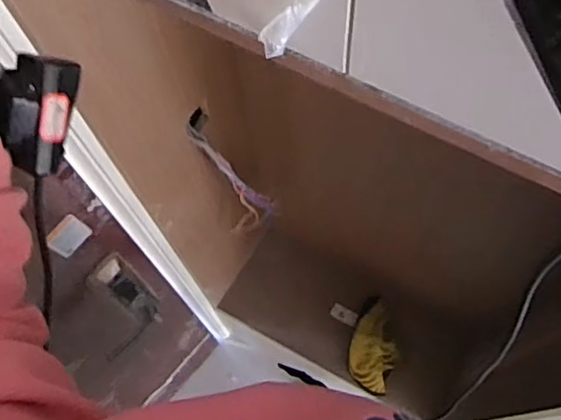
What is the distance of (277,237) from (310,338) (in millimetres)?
333

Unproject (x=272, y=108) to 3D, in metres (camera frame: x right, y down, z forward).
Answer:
(-0.017, -0.213, 1.231)

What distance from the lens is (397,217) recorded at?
145.0 centimetres

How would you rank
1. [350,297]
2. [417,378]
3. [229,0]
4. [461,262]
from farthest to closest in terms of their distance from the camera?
[350,297]
[417,378]
[461,262]
[229,0]

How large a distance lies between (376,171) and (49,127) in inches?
44.21

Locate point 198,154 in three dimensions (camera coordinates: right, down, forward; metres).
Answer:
(-0.158, -0.107, 1.139)

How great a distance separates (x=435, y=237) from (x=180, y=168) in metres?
0.65

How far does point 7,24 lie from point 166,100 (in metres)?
0.33

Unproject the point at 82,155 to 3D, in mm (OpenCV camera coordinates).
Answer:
(-291, -80, 879)

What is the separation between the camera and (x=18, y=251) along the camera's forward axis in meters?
0.37

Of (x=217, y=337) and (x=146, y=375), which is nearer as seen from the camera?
(x=146, y=375)

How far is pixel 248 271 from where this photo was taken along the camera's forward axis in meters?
1.80

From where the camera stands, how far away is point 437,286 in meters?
1.48

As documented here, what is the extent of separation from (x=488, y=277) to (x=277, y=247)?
66.2cm

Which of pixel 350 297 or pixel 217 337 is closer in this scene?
pixel 350 297

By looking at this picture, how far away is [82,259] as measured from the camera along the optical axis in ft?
3.57

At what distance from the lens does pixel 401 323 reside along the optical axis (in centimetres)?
161.1

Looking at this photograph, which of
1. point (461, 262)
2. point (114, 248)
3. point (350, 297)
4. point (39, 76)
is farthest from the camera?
point (350, 297)

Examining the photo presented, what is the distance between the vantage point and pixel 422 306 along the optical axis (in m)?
1.54

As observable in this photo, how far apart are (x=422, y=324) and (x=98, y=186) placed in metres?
0.96

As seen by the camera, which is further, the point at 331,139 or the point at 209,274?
the point at 209,274

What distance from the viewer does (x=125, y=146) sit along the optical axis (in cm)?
90.7

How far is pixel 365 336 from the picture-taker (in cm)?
170.1
